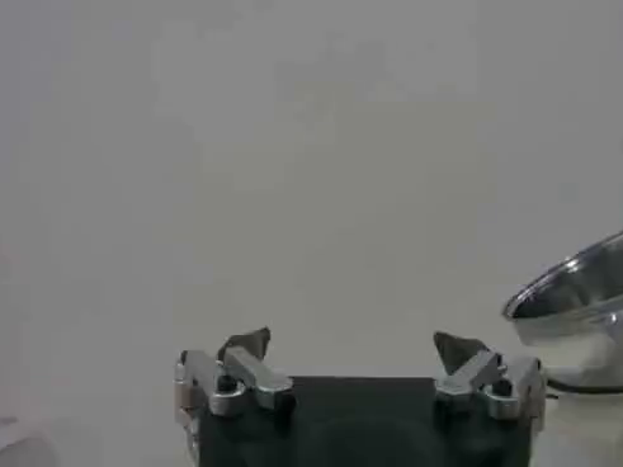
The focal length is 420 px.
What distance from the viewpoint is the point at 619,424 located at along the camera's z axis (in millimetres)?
356

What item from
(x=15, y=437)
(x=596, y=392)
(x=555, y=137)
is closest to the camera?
(x=596, y=392)

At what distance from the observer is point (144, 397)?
68.6cm

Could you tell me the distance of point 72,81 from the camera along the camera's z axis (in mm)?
703

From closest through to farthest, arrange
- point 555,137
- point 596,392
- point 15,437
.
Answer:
point 596,392 < point 15,437 < point 555,137

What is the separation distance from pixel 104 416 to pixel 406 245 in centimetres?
57.0

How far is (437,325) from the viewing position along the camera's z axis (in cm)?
71.8

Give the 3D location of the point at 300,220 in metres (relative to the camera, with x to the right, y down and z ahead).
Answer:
(-0.018, -0.023, 0.721)

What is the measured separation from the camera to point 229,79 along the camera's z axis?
724 mm

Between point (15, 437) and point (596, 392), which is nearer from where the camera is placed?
point (596, 392)

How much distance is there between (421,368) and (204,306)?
380 mm

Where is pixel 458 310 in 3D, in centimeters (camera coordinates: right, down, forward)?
(25.9, 13.5, 72.2)

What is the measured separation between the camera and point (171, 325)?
0.696 meters

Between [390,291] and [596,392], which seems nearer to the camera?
[596,392]

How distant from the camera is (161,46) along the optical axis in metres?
0.715

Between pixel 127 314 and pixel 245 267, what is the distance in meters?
0.204

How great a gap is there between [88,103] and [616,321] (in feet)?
2.560

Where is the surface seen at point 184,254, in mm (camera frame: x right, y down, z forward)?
(-209, 35, 705)

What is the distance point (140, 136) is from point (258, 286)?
0.316 m

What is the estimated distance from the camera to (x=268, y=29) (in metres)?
0.736

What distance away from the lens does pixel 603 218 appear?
2.535 feet

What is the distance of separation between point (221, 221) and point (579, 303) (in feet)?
1.767
